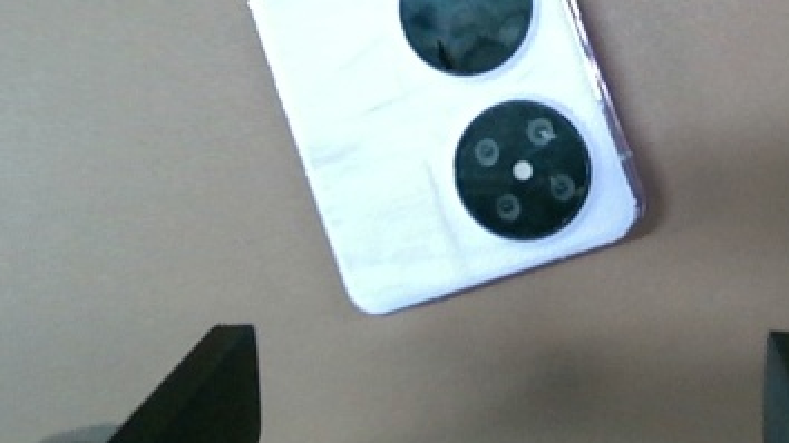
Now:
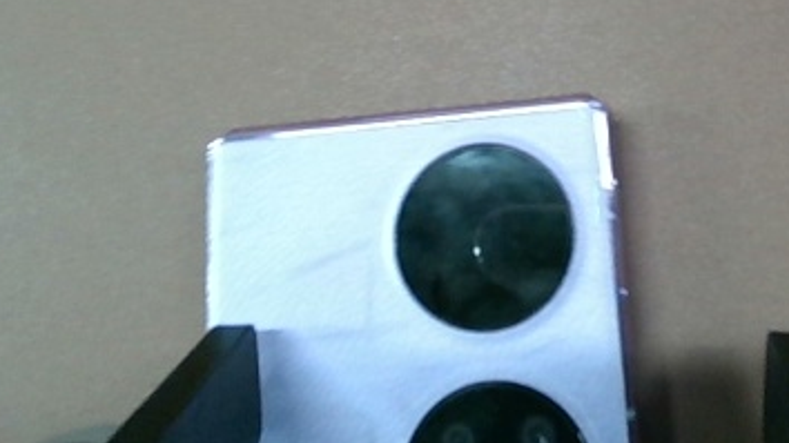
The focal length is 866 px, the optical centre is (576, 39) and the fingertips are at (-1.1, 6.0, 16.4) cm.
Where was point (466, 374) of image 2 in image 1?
[480, 104]
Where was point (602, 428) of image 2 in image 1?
[585, 114]
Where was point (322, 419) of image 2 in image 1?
[389, 164]
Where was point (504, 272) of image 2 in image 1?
[487, 27]
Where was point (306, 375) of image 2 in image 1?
[368, 138]
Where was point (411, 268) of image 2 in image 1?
[419, 44]
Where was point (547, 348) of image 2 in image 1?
[532, 71]
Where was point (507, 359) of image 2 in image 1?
[505, 86]
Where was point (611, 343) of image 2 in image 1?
[578, 55]
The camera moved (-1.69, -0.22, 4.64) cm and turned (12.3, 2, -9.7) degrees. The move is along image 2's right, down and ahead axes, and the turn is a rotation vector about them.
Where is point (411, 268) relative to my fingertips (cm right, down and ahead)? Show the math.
In image 1: (419, 44)
Lens distortion: small
Without the rotation = (419, 44) rotated by (-12.3, -2, 9.7) degrees = (369, 203)
Disparity in y = 203 - 268 = -65 px
Pixels from centre = 203 - 39 = 164 px
Depth = (focal length * move down - pixels from centre * move ahead) / disparity = (866 * (-0.22) - 164 * 4.64) / (-65) = (-190.52 - 760.96) / (-65) = -951.48 / (-65) = 14.6 cm
Right of the camera = (x - centre x) * depth / focal length = (411 - 576) * 14.6 / 866 = -2.8 cm
Down from the camera = (y - centre y) * depth / focal length = (268 - 39) * 14.6 / 866 = 3.9 cm
From the fingertips = (right, down, depth) - fingertips = (-2.8, 3.9, 14.6) - (-1.1, 6.0, 16.4) = (-1.7, -2.1, -1.8) cm
Between the fingers? no
